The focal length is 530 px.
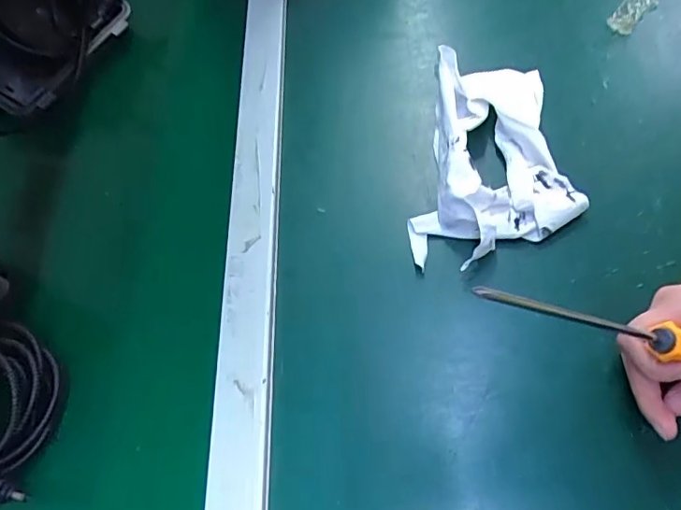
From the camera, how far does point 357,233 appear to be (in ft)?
1.365

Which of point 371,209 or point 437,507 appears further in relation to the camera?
point 371,209

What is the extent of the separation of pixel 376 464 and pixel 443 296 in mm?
126

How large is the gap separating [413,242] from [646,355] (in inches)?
7.16

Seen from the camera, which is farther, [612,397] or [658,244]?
[658,244]

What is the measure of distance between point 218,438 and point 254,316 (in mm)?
91

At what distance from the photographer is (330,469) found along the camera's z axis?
35.9 centimetres

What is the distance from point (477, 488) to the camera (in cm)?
33.6

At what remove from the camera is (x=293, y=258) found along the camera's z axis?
0.418m

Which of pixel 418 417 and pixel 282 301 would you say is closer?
pixel 418 417

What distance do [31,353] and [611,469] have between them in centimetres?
41.5

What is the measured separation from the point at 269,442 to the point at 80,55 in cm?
44.9

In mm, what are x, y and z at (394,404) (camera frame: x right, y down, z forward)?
(38, 105, 367)

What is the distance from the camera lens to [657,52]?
0.447 metres

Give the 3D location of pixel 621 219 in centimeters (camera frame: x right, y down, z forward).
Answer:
(21.1, -2.6, 38.7)

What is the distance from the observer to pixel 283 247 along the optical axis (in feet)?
1.384

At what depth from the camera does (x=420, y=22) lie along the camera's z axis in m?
0.497

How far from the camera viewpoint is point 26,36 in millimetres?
543

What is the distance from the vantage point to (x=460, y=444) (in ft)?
1.144

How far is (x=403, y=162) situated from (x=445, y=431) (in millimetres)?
217

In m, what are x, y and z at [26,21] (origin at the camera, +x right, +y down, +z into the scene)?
(-0.310, -0.231, 0.535)
